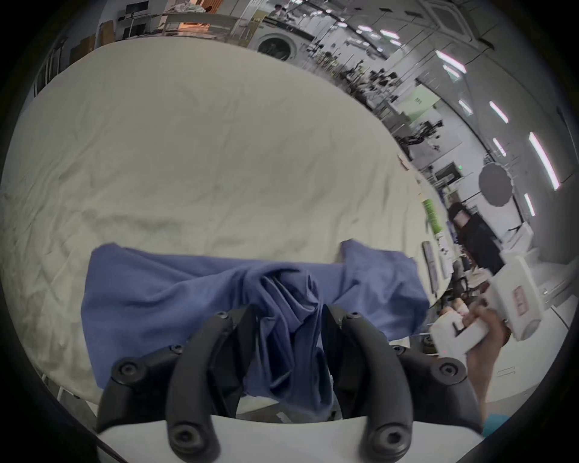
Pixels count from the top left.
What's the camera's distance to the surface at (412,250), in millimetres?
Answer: 366 mm
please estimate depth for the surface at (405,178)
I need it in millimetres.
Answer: 583 mm
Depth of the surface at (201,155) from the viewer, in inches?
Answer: 6.8 in
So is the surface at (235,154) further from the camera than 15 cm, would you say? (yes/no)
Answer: Yes
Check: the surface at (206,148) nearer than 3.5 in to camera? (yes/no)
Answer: No
